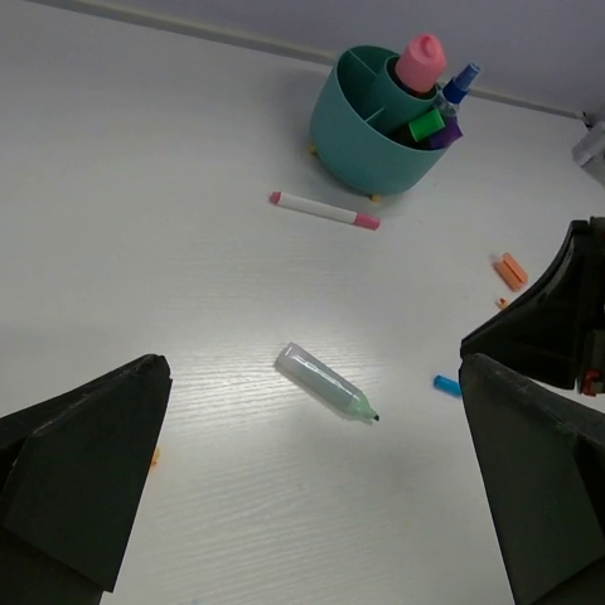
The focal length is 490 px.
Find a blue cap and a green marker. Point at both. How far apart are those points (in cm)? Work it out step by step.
Blue cap: pixel (456, 88), depth ~ 49.1 cm
Green marker: pixel (296, 364), depth ~ 41.6 cm
Gap across the image ~ 30.9 cm
Depth gap = 49.1 - 41.6 = 7.5 cm
Distance = sqrt(gap across the image**2 + depth gap**2) = sqrt(30.9**2 + 7.5**2) = 31.8 cm
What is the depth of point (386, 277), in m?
0.512
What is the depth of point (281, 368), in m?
0.417
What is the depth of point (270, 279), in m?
0.453
